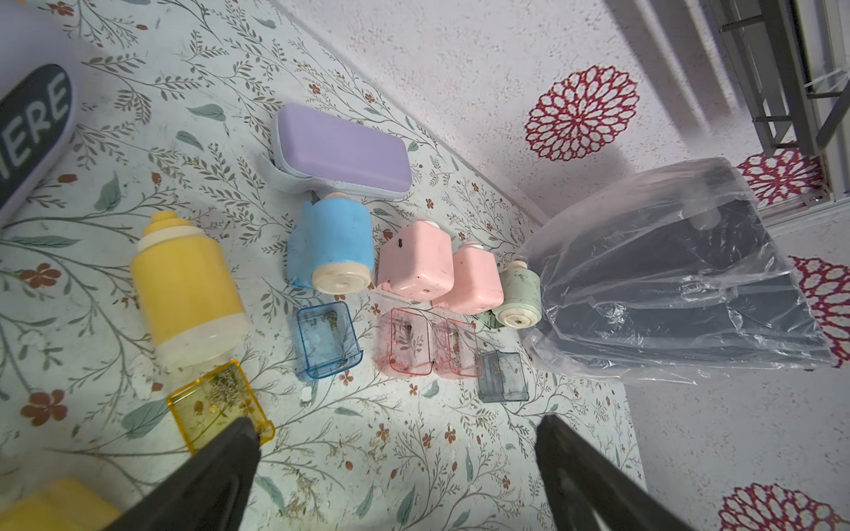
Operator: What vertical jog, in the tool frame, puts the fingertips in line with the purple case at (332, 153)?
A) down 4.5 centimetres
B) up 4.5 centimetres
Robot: B
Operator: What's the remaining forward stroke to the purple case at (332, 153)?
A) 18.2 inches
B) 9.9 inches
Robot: B
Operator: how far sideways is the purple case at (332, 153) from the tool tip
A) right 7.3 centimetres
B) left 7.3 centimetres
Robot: B
